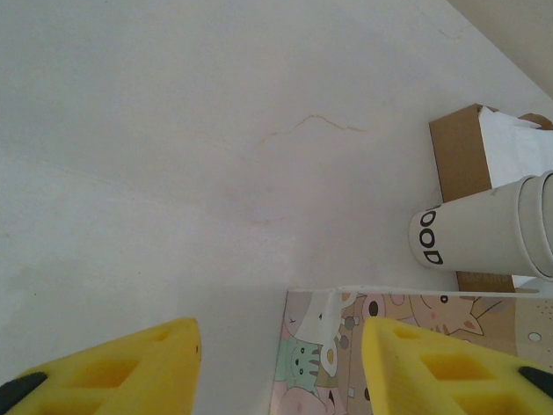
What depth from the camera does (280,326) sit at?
261 millimetres

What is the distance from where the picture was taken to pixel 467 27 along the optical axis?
517mm

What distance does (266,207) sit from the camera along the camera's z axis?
273 mm

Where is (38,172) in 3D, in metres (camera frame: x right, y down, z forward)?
(-0.136, -0.020, 0.195)

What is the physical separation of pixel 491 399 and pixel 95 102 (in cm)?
24.2

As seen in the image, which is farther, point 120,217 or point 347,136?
point 347,136

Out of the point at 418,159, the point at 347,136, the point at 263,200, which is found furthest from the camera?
the point at 418,159

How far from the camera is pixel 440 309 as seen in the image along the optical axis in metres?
0.159

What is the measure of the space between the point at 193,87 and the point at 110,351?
0.730ft

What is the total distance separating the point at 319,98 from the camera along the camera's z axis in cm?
32.6

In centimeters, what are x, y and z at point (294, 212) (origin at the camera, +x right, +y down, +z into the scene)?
(1.5, 0.4, 28.7)

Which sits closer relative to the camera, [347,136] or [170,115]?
[170,115]

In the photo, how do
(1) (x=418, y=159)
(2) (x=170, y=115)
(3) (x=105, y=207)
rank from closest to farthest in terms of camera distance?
1. (3) (x=105, y=207)
2. (2) (x=170, y=115)
3. (1) (x=418, y=159)

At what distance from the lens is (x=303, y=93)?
1.035ft

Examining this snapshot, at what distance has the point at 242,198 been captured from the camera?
26.3 centimetres

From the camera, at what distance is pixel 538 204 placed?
0.255 meters

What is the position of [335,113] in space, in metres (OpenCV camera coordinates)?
(0.057, -0.090, 0.333)

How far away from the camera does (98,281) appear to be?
20.2 centimetres

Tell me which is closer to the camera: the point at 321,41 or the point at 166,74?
the point at 166,74

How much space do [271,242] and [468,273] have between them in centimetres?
24.7

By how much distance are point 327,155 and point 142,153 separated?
0.163 metres

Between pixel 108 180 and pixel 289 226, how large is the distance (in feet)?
0.451

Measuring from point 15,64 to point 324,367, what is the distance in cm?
25.7
